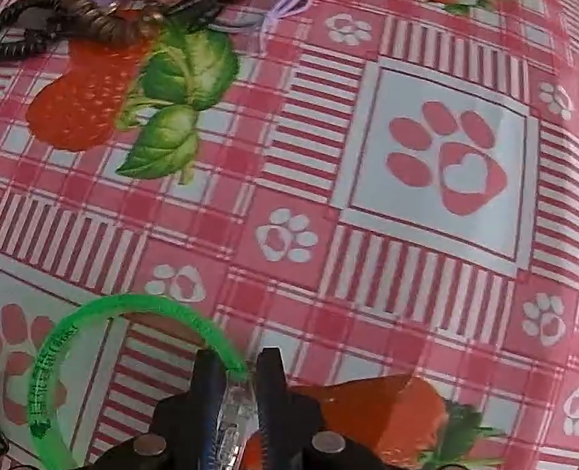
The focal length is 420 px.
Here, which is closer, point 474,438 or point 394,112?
point 474,438

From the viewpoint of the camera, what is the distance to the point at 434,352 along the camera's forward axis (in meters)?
0.128

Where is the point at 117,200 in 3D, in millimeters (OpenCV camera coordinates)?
(-61, -13, 140)

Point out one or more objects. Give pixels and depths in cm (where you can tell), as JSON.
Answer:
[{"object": "strawberry tablecloth", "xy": [443, 161], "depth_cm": 14.5}, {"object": "clear beaded bracelet", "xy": [238, 458]}, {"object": "green bangle", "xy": [122, 306]}]

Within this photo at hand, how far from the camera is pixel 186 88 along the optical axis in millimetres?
153

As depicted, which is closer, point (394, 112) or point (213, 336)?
point (213, 336)

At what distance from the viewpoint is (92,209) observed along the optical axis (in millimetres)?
139

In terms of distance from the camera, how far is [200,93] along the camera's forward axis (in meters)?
0.152

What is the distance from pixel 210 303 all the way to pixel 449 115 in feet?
0.371

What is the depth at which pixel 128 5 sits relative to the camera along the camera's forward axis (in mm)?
155

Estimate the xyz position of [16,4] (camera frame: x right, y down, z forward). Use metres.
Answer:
(-0.133, -0.122, 0.156)

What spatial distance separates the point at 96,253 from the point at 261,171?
0.212 feet

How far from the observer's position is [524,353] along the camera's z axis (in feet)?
0.418

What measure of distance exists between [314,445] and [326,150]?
10.1cm

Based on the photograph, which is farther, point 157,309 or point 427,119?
point 427,119

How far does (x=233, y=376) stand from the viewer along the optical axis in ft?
0.406

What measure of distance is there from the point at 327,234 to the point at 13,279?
11.7 cm

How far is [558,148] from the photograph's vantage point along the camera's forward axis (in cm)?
14.8
